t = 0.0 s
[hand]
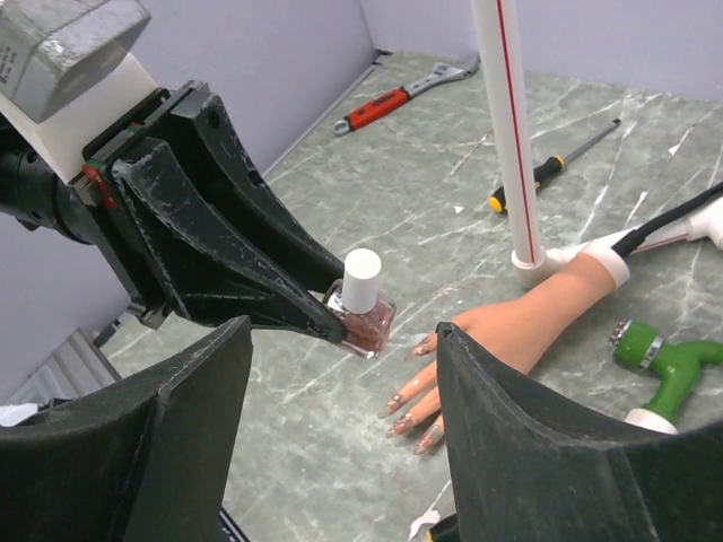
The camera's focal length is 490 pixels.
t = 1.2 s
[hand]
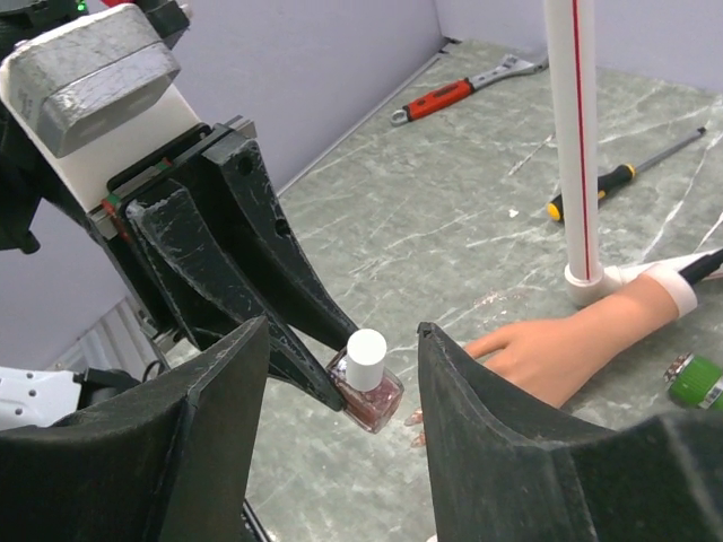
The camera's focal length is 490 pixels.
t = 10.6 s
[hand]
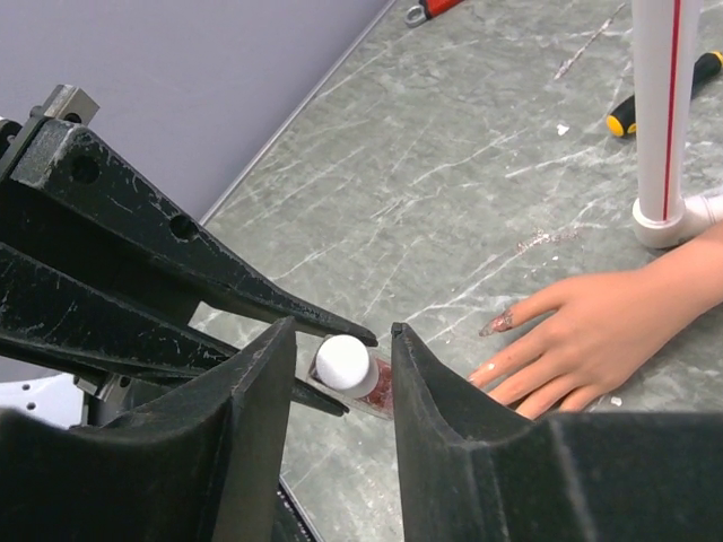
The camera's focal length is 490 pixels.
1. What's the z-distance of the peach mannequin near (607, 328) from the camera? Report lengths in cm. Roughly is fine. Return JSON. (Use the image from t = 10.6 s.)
{"result_cm": 35}
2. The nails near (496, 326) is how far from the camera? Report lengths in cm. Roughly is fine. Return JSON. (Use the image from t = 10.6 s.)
{"result_cm": 39}
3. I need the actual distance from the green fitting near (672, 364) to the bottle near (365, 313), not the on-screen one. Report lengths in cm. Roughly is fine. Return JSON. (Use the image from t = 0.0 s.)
{"result_cm": 32}
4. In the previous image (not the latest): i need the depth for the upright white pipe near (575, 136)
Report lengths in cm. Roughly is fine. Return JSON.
{"result_cm": 32}
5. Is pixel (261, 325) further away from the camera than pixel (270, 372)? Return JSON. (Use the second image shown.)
{"result": false}
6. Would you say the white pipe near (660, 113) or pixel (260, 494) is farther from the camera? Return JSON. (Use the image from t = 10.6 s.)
{"result": "white pipe near (660, 113)"}
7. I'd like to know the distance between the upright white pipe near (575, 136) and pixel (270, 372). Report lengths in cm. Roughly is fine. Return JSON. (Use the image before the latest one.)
{"result_cm": 24}
